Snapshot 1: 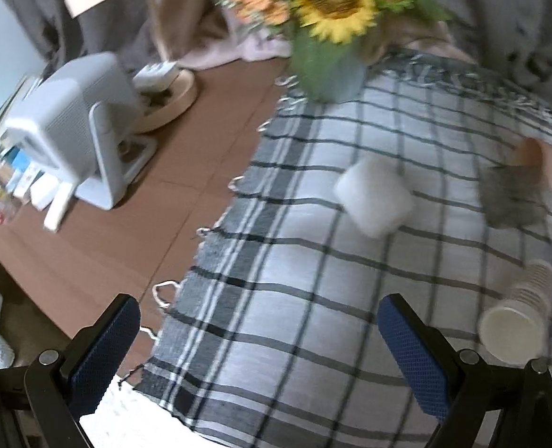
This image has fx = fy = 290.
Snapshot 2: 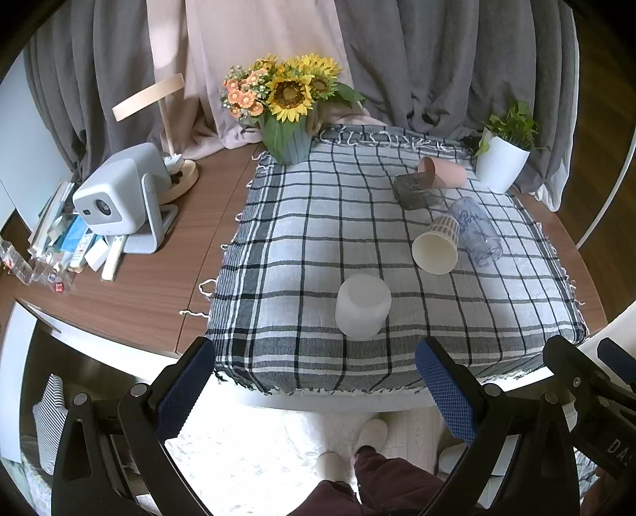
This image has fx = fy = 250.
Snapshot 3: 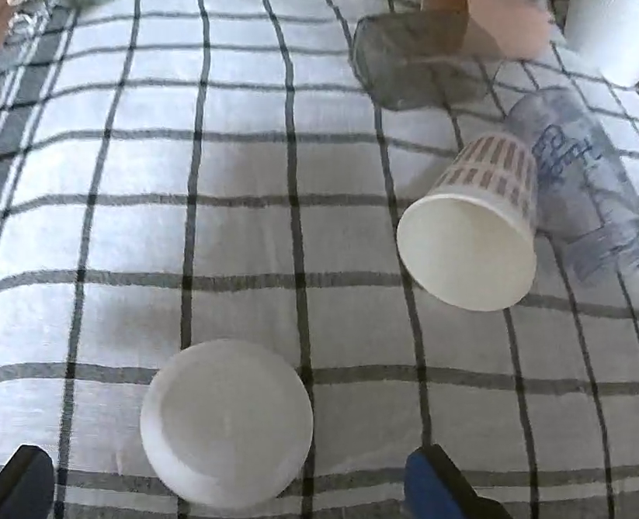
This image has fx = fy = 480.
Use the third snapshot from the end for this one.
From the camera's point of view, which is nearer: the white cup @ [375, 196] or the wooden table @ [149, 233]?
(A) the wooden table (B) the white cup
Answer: (B)
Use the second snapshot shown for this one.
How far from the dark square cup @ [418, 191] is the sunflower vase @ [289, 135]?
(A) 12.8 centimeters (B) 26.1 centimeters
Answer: (B)
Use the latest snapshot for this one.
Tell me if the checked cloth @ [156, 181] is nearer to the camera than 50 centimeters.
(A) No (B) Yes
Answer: (B)
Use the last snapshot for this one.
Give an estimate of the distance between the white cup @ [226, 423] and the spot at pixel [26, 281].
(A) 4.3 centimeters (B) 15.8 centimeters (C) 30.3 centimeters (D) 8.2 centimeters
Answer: (B)
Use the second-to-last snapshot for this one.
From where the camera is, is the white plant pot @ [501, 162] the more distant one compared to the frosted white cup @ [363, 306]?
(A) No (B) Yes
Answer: (B)
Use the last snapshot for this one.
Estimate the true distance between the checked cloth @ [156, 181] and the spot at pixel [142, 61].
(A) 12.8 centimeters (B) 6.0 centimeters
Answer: (A)
